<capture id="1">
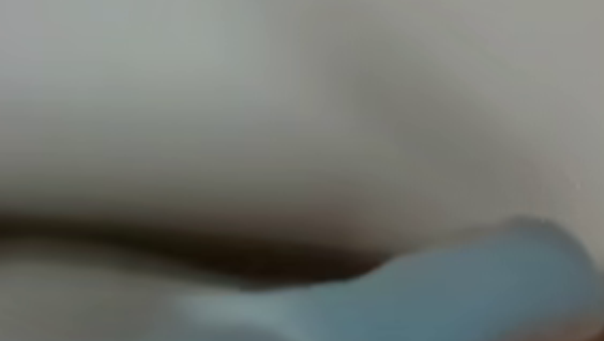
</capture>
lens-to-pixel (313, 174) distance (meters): 0.50
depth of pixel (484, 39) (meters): 0.39
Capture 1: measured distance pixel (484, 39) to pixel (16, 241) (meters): 0.37
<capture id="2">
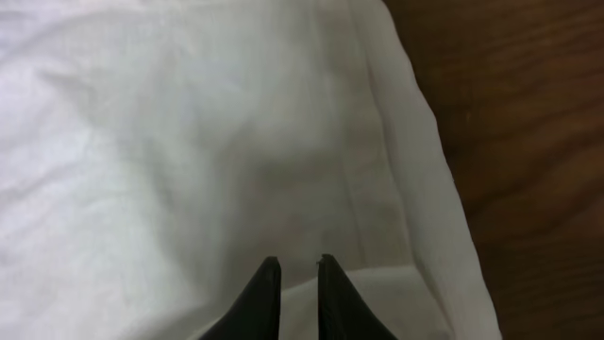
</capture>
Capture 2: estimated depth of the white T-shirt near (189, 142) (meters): 0.14
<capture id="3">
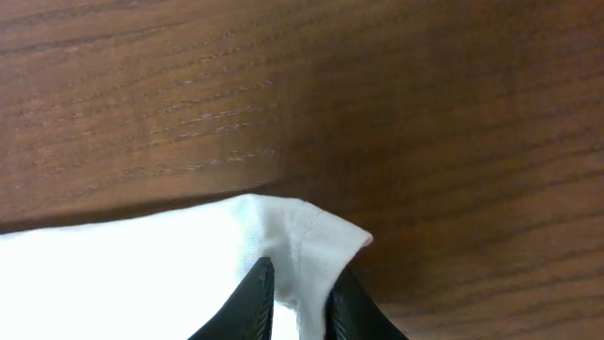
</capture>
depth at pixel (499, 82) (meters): 0.09
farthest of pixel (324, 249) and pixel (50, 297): pixel (50, 297)
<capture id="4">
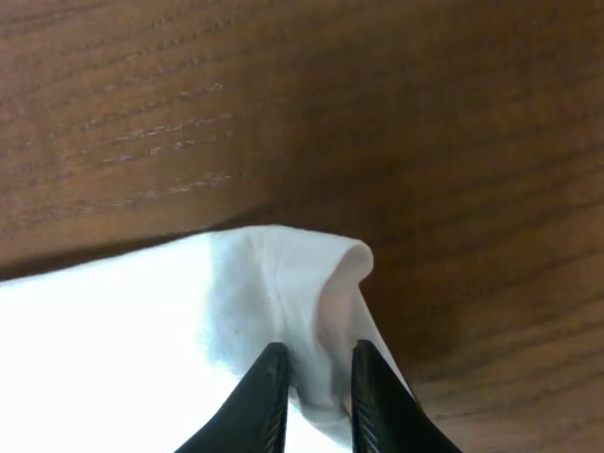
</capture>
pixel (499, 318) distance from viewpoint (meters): 0.10
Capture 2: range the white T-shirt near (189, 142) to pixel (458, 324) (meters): 0.14
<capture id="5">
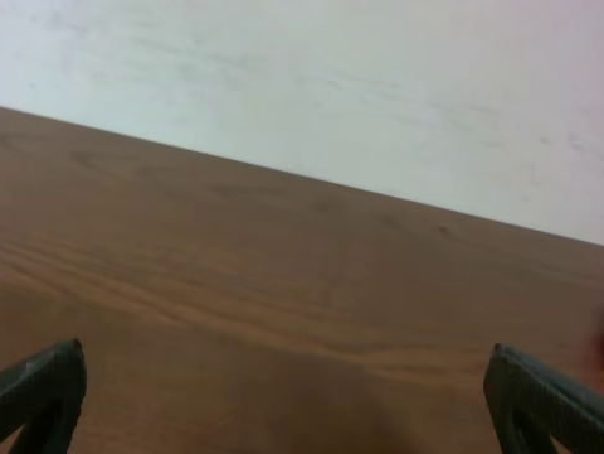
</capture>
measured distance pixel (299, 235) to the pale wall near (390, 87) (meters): 0.24
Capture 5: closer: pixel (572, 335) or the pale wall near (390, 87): pixel (572, 335)
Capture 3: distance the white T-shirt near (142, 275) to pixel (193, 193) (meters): 0.04
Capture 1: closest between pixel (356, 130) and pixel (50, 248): pixel (356, 130)
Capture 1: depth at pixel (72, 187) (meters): 0.53
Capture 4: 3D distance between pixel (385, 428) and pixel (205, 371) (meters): 0.06
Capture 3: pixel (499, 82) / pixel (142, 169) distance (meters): 0.12
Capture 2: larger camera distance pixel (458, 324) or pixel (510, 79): pixel (510, 79)
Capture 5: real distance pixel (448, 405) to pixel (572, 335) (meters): 0.20
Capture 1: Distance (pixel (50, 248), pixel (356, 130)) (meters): 0.25
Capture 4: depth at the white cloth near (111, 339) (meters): 0.11
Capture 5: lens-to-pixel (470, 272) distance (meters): 0.48
